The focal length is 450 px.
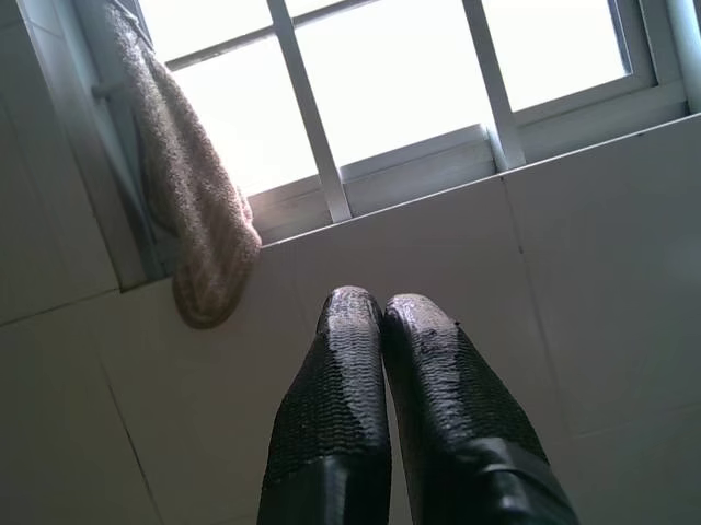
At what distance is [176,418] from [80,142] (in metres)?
0.271

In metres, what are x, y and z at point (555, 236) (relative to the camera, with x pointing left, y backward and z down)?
(-0.175, -0.387, -0.022)

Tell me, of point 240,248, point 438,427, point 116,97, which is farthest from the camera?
point 116,97

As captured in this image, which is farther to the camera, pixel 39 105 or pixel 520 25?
pixel 520 25

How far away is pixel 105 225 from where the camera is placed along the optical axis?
406 millimetres

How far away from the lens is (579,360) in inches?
15.72

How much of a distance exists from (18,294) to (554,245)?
0.490m

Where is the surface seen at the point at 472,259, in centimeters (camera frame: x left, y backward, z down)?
(-10.4, -39.2, -0.2)

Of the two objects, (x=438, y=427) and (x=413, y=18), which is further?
(x=413, y=18)

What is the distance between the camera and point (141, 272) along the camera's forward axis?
433 millimetres

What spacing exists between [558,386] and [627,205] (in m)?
0.171

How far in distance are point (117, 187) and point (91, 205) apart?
0.040 meters

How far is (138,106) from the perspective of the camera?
1.278ft

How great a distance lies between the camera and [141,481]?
437 millimetres

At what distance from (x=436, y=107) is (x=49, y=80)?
36.4 centimetres

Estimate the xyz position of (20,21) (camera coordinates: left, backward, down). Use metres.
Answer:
(0.288, -0.385, -0.208)

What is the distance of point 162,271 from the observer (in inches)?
17.92

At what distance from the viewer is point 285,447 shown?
2.36 inches

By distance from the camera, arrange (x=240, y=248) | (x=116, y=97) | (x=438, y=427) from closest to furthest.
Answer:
(x=438, y=427)
(x=240, y=248)
(x=116, y=97)

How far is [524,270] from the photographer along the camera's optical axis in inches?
15.40

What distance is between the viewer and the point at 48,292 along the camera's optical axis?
0.411 metres

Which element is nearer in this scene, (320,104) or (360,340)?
(360,340)

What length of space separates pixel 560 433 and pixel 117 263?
437 mm
